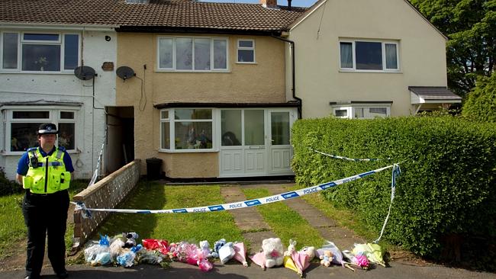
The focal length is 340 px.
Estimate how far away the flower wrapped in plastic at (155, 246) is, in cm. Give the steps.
Edges: (142, 244), (169, 246)
Physical span ~ 38.9 cm
Apparent span = sqrt((169 - 142)**2 + (246 - 244)**2) = 27 px
Distance from the camera = focal length * physical span / apparent span = 340 * 38.9 / 27 = 489.9 cm
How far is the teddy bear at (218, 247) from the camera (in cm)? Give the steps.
Edges: (224, 238), (214, 256)
Physical span ~ 29.1 cm
Apparent span = sqrt((224 - 214)**2 + (256 - 238)**2) = 21 px
Distance from the camera = focal length * physical span / apparent span = 340 * 29.1 / 21 = 471.1 cm
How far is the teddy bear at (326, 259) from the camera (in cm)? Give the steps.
Edges: (326, 250), (326, 267)
Physical span ~ 22.6 cm
Apparent span = 267 - 250 = 17 px
Distance from the camera = focal length * physical span / apparent span = 340 * 22.6 / 17 = 452.0 cm
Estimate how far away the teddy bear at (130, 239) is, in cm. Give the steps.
Edges: (122, 236), (139, 236)
Physical span ~ 23.7 cm
Apparent span = 139 - 122 = 17 px
Distance from the camera = focal length * physical span / apparent span = 340 * 23.7 / 17 = 474.0 cm
